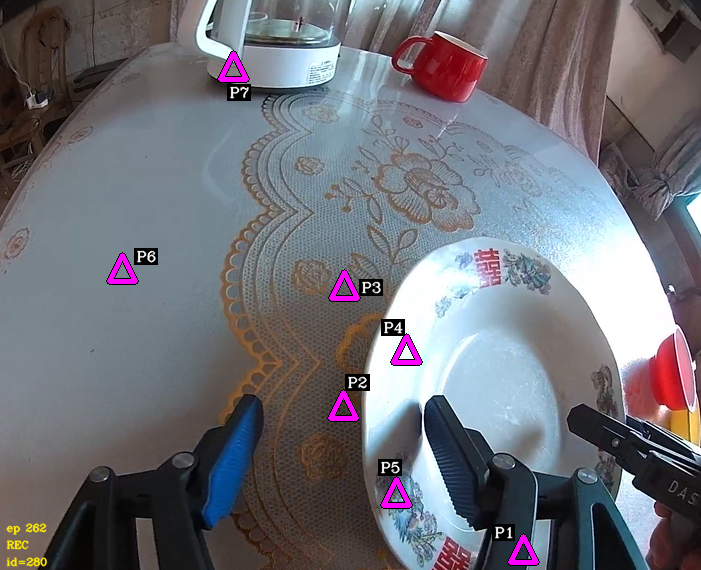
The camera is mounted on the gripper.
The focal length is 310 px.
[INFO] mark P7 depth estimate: 202 mm.
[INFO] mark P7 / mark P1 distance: 326 mm.
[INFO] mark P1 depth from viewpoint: 37 mm.
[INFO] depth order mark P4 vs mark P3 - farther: Mark P3.
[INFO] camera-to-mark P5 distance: 86 mm.
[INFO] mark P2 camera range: 130 mm.
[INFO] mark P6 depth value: 129 mm.
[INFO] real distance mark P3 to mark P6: 122 mm.
